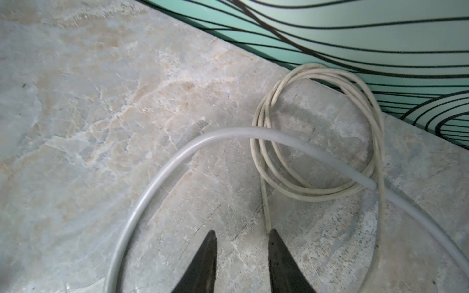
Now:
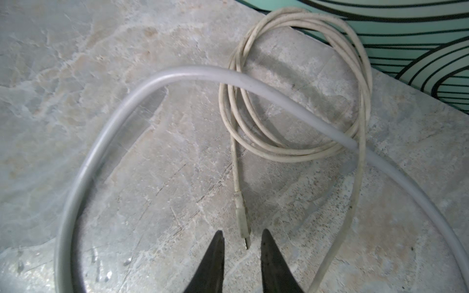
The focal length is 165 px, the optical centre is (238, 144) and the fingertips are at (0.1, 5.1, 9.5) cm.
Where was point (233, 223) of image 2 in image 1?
[265, 261]
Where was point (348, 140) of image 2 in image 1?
[368, 180]
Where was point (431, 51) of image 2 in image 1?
[433, 100]
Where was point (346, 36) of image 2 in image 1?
[357, 85]
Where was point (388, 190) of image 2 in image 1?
[406, 225]
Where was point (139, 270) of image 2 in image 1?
out of view
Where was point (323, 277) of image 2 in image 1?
out of view
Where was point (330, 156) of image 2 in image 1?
[351, 194]
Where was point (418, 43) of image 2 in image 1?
[421, 93]
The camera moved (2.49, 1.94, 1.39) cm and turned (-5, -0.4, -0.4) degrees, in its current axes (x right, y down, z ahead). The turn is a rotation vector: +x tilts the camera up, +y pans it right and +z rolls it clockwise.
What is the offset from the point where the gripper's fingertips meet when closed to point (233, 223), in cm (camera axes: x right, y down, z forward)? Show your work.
In image 1: (265, 261)
Lens distortion: small
With the camera's turn undone = (265, 261) rotated by (5, 0.4, 0.4) degrees = (264, 241)
Disparity in x = 264 - 233 = 31 px
Pixels from centre = 264 - 238 = 26 px
Depth = (focal length * move right - pixels from centre * move ahead) / disparity = (165 * 2.49 - 26 * 1.39) / 31 = (410.85 - 36.14) / 31 = 374.71 / 31 = 12.1 cm
Right of the camera ≈ -0.4 cm
Down from the camera ≈ 5.4 cm
From the fingertips = (right, down, depth) - fingertips = (-0.4, 5.4, 12.1) - (0.1, 5.1, 9.5) = (-0.5, 0.3, 2.6) cm
Between the fingers? no
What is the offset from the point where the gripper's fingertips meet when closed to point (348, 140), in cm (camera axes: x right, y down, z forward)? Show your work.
In image 1: (368, 180)
Lens distortion: small, but non-square pixels can throw off triangulation
Depth by eye ≈ 12.1 cm
Right of the camera = (x - centre x) * depth / focal length = (348 - 238) * 12.1 / 165 = 8.1 cm
Down from the camera = (y - centre y) * depth / focal length = (140 - 144) * 12.1 / 165 = -0.3 cm
From the fingertips = (right, down, depth) - fingertips = (8.1, -0.3, 12.1) - (0.1, 5.1, 9.5) = (8.0, -5.4, 2.6) cm
Between the fingers? no
